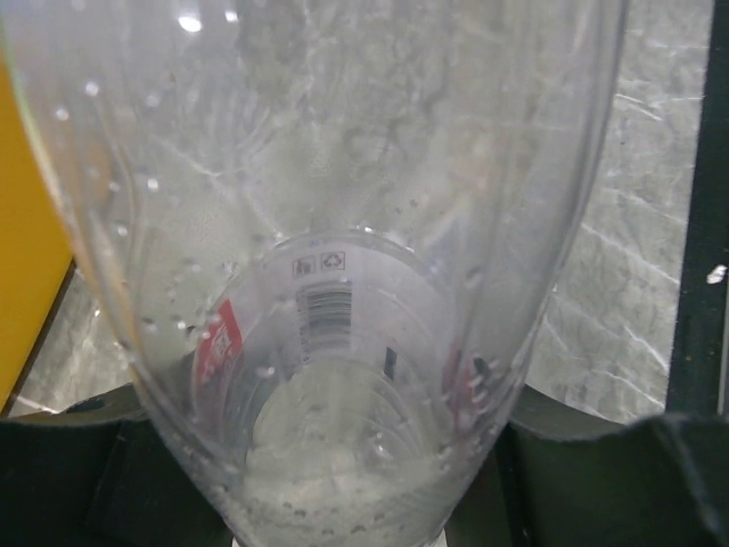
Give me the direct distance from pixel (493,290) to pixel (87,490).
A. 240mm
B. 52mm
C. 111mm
A
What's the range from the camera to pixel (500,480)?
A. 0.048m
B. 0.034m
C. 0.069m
C
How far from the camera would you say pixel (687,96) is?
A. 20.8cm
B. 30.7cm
B
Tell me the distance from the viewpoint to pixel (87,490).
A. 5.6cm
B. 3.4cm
A
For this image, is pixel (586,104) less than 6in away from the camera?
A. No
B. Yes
A
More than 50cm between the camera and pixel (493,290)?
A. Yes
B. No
B
